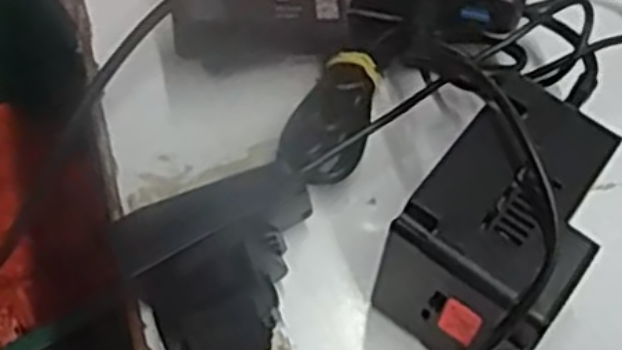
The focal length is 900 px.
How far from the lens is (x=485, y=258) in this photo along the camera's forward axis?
0.887 ft

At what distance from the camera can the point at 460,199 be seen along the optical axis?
0.912 feet

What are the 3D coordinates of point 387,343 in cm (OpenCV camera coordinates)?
(2.8, 6.1, 33.4)

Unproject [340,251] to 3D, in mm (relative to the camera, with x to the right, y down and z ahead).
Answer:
(12, 29, 347)

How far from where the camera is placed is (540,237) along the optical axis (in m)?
0.27

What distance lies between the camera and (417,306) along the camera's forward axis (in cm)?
30.7

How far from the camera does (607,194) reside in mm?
363

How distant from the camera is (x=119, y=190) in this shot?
0.36m

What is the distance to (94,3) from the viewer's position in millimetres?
407

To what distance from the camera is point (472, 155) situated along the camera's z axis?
0.936 feet

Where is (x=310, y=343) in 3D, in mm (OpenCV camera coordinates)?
(0, 61, 333)

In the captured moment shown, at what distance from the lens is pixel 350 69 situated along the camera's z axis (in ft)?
1.20
